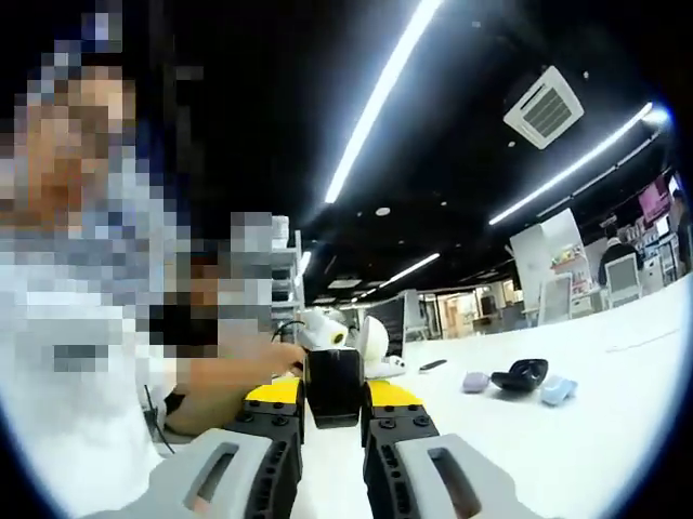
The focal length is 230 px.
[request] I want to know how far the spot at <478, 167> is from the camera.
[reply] 2.33 m
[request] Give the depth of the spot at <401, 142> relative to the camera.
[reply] 2.12 m
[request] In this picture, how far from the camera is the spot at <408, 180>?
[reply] 2.73 m
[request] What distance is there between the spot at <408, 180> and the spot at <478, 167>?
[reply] 0.99 m
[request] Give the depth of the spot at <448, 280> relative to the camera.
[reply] 5.23 m
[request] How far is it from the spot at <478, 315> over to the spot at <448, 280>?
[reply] 1.16 m
